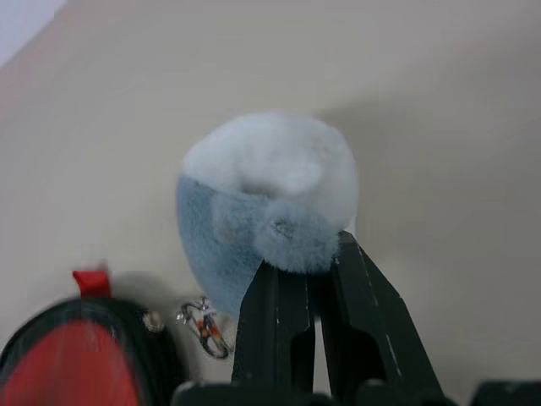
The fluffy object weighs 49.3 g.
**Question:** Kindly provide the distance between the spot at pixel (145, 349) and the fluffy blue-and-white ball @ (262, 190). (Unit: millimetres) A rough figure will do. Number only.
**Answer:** 112

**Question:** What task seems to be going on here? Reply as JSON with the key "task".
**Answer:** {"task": "gripping or picking up a soft, fluffy object"}

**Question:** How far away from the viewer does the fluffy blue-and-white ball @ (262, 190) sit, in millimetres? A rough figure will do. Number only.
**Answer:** 90

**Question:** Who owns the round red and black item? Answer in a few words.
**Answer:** Can't tell from the photo.

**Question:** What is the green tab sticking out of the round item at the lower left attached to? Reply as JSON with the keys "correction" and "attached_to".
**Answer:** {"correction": "the tab is red, not green", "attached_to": "the black edge of the round item"}

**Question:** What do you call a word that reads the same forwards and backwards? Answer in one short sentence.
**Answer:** It is called a palindrome.

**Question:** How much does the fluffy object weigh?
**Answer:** 49.3 g

